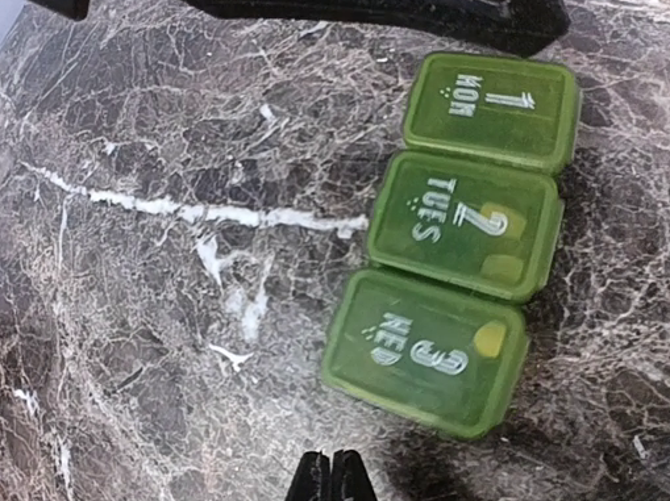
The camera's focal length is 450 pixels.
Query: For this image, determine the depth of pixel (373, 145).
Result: 13.6 centimetres
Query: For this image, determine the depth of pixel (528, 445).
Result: 9.7 centimetres
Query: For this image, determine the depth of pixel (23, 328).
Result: 19.9 centimetres
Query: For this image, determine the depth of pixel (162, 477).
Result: 13.9 centimetres
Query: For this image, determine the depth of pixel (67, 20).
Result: 28.3 centimetres
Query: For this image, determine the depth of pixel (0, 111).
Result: 30.0 centimetres
